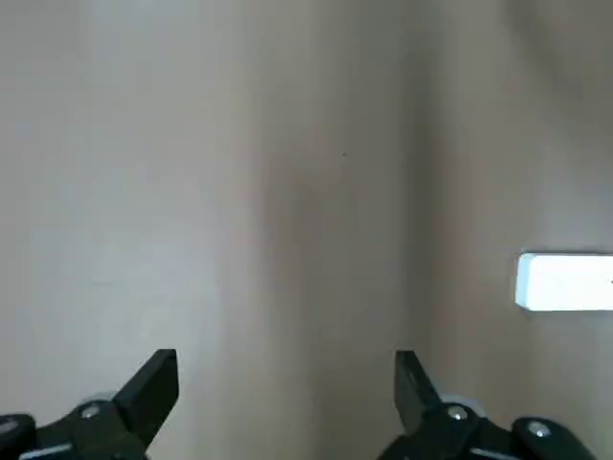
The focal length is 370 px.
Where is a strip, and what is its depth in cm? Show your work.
Position in the image: (565, 282)
Edge pixels: (563, 251), (563, 310)
Size in pixels = 310 - 251 = 59 px
Real size ≈ 9.4 cm
Distance = focal length · real size / size in pixels = 370 · 9.4 / 59 = 58.9 cm
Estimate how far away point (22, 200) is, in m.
0.463
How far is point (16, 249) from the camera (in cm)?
46.7
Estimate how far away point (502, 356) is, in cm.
60.2
